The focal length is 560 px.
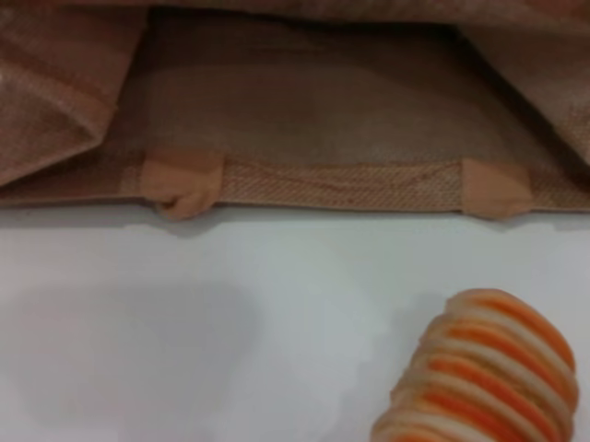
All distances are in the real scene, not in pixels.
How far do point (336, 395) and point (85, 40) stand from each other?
0.633 ft

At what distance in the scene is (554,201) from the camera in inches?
10.87

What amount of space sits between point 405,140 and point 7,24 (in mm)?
191

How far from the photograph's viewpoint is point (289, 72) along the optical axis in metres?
0.32

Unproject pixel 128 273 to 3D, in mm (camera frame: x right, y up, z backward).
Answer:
(-71, -21, -229)

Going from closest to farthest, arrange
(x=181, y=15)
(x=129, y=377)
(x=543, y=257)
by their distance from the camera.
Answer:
(x=129, y=377) → (x=543, y=257) → (x=181, y=15)

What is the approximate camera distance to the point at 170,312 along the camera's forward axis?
0.22 m

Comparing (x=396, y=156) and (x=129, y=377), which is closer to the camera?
(x=129, y=377)

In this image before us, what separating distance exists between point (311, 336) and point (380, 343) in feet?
0.09

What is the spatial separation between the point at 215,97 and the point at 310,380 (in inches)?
6.34

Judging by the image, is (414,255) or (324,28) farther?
(324,28)

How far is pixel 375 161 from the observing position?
0.919ft

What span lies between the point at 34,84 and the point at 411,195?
17.1cm

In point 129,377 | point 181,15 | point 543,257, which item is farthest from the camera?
point 181,15

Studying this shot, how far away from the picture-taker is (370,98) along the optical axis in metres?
0.32

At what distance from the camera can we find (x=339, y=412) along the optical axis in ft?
0.66

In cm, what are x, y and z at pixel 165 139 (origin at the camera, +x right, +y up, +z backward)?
(-6.5, 4.0, -26.7)

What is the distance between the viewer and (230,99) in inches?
11.72

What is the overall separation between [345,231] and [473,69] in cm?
15.8

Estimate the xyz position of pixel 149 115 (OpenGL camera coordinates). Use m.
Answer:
(-0.075, 0.053, -0.279)

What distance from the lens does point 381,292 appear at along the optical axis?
23.9cm

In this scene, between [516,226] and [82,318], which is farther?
[516,226]

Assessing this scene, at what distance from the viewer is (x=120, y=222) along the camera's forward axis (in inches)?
9.64
